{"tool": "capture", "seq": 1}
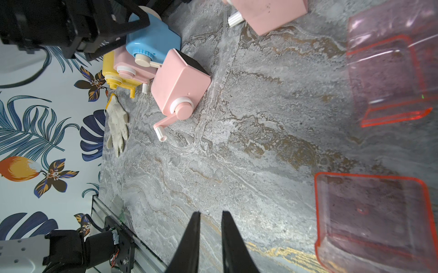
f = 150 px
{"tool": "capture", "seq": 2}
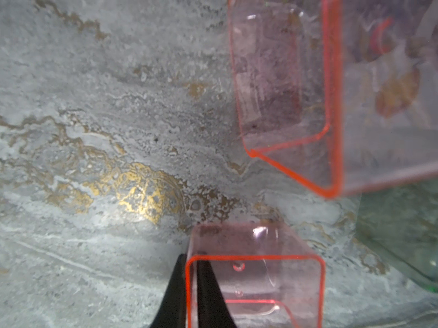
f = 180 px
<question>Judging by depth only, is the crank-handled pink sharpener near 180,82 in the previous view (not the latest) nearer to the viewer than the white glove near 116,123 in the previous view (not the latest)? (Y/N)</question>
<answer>Y</answer>
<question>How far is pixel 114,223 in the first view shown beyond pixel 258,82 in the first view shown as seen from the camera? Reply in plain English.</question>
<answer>Roughly 9.4 in farther from the camera.</answer>
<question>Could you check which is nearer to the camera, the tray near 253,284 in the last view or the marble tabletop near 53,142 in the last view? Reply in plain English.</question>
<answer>The marble tabletop is closer.</answer>
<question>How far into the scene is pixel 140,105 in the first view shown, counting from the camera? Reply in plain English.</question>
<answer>Approximately 15.8 in.</answer>
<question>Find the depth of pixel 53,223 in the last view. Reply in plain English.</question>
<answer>3.5 in.</answer>
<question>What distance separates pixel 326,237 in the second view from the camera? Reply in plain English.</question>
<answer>The camera is 4.1 in from pixel 326,237 in the second view.</answer>
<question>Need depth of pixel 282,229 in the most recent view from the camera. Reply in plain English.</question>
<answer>Around 4.0 in.</answer>
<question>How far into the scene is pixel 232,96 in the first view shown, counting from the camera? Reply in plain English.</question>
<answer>It's about 8.1 in away.</answer>
